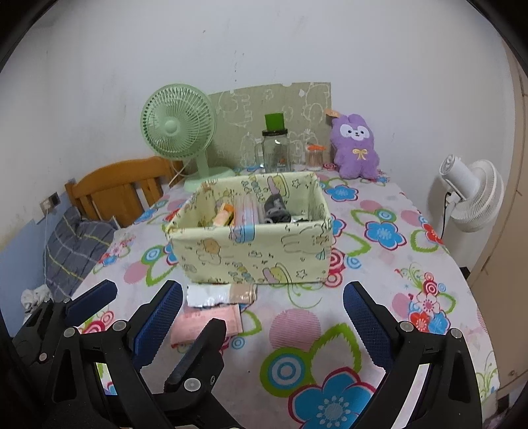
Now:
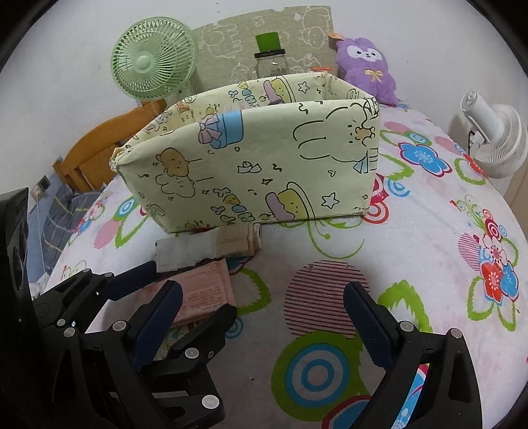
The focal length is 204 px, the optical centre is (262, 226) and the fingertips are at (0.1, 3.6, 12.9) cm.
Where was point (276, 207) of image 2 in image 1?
[268, 275]
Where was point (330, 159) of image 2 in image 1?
[301, 252]
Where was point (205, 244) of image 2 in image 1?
[221, 294]
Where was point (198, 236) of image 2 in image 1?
[216, 287]
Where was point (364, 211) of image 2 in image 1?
[324, 279]
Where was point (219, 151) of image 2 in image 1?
[239, 244]
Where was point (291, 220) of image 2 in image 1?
[277, 283]
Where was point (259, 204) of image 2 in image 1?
[258, 273]
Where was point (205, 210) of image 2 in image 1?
[224, 273]
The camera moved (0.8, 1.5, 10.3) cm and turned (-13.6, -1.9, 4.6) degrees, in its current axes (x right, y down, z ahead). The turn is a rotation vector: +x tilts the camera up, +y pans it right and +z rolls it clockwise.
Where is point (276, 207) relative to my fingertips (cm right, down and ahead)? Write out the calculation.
Same point in image 1: (268, 275)
Lens distortion: too large to triangulate
Depth by eye: about 15.2 cm
Right of the camera = (x - centre x) * depth / focal length = (276 - 262) * 15.2 / 204 = 1.0 cm
Down from the camera = (y - centre y) * depth / focal length = (207 - 226) * 15.2 / 204 = -1.4 cm
From the fingertips = (right, down, depth) - fingertips = (1.0, -1.4, 15.2) - (0.1, 3.6, 12.9) = (0.9, -5.0, 2.3) cm
Is that point where the fingertips would close? no
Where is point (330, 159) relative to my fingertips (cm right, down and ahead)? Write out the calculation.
Same point in image 1: (301, 252)
Lens distortion: too large to triangulate
Depth by eye: about 11.8 cm
Right of the camera: about 4.3 cm
Down from the camera: about -4.2 cm
From the fingertips = (right, down, depth) - fingertips = (4.3, -4.2, 11.8) - (0.1, 3.6, 12.9) = (4.2, -7.8, -1.1) cm
Is that point where the fingertips would close? no
